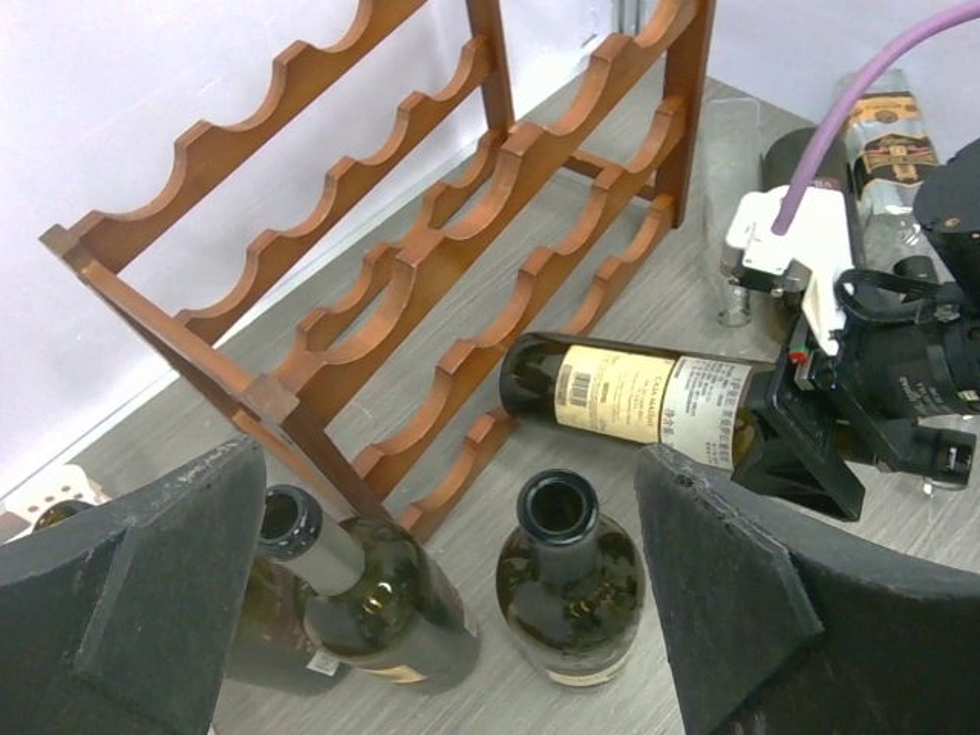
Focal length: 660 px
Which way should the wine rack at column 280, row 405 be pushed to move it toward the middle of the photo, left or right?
right

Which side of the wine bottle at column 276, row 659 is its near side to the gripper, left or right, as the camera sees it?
right

